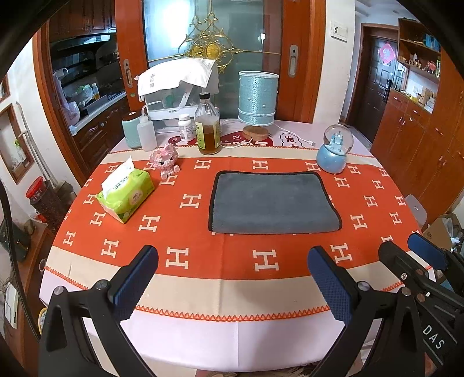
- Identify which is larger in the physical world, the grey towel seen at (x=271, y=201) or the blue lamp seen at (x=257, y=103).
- the grey towel
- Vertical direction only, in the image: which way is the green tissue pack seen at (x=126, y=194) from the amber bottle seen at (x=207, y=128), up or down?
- down
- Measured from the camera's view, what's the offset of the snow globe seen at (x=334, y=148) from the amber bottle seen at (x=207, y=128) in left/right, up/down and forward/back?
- right 38.2 centimeters, down 5.4 centimeters, back 3.0 centimeters
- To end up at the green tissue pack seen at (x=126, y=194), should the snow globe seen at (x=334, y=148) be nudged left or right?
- left
